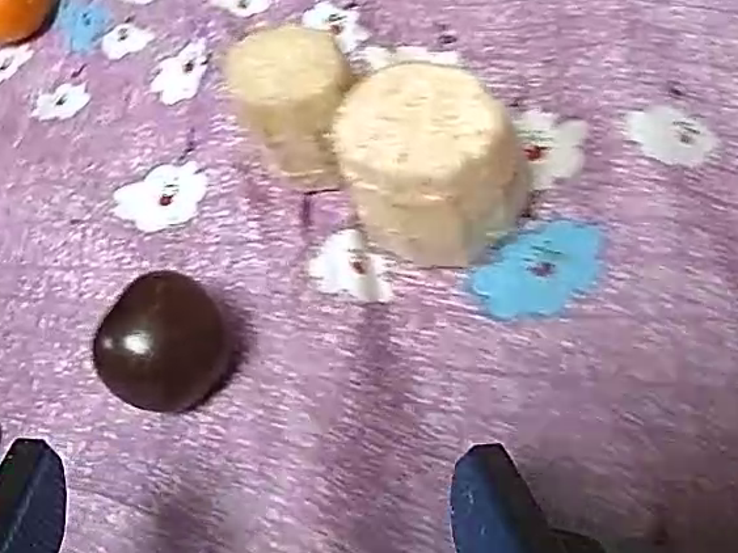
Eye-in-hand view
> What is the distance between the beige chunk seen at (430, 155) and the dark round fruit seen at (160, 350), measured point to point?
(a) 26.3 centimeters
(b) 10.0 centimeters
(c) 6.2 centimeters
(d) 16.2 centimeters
c
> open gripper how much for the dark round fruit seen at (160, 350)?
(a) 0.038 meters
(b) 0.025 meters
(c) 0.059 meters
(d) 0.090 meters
b
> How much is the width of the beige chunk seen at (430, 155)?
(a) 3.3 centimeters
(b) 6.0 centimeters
a
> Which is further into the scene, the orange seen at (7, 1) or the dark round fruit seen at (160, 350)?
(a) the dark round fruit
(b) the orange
b
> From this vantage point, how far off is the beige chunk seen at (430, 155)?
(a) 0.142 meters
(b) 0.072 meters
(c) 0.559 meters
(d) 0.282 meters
a
